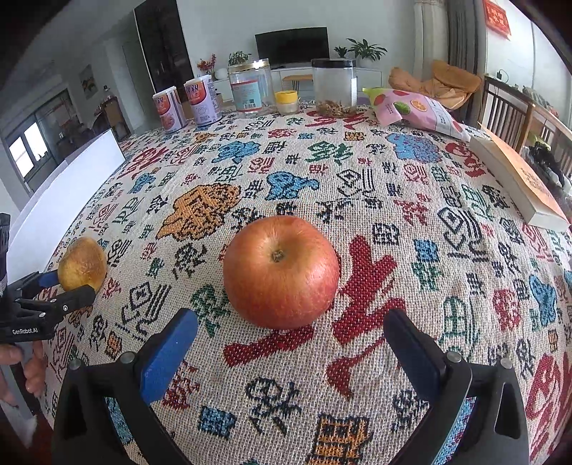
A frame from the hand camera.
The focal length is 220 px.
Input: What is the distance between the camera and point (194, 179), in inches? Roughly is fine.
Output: 11 in
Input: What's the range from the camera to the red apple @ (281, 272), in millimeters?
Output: 104 mm
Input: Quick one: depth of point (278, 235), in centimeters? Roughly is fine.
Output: 11 cm
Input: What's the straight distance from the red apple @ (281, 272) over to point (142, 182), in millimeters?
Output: 337 mm
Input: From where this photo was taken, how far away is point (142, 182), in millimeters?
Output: 301 mm
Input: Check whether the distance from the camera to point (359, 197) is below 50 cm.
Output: yes
